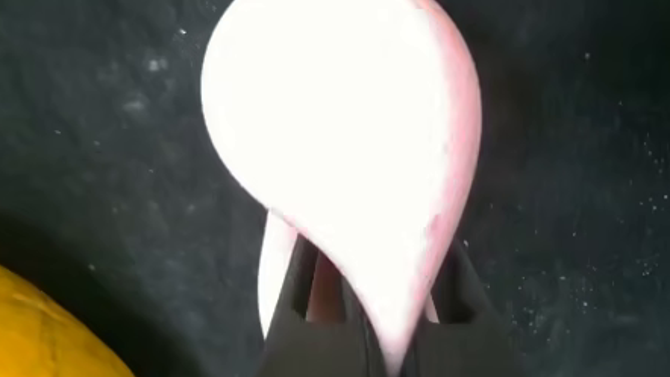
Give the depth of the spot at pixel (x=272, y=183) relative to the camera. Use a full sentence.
The spot at pixel (x=272, y=183) is at a depth of 85 mm.
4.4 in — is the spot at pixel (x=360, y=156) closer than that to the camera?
yep
